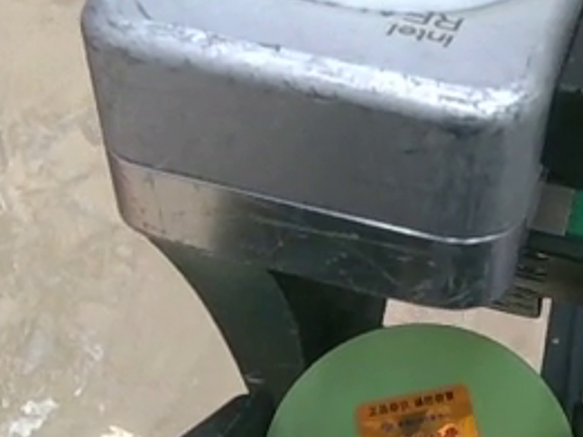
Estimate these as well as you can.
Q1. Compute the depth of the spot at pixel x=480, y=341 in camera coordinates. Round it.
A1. 5 inches

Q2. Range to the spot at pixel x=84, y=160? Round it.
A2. 19 inches

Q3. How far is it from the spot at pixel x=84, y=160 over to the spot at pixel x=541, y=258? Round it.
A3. 15 inches

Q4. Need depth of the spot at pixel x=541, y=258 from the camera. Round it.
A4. 5 inches

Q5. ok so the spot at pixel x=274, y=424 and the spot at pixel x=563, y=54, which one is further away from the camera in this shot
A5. The spot at pixel x=274, y=424

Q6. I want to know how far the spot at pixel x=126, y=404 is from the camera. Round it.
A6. 16 inches

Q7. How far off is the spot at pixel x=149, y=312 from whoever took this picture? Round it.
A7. 17 inches

